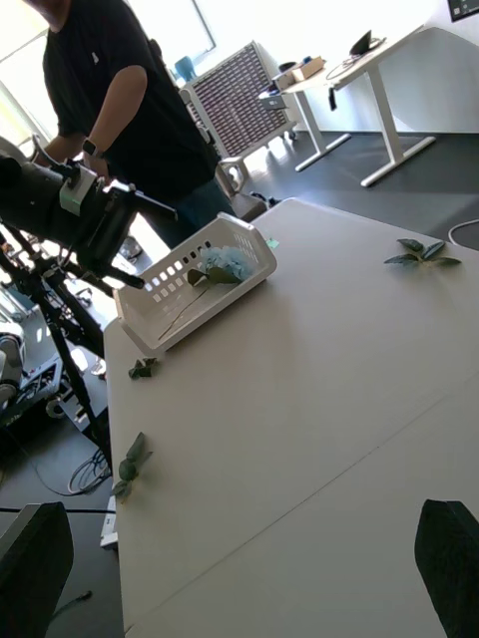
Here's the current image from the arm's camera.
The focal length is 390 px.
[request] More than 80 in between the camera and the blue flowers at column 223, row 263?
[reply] nope
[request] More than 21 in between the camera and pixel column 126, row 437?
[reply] yep
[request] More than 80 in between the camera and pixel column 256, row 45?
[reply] yep
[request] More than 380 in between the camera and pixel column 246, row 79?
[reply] nope
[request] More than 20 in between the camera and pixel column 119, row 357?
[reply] yep
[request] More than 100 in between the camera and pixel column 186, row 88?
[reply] yep
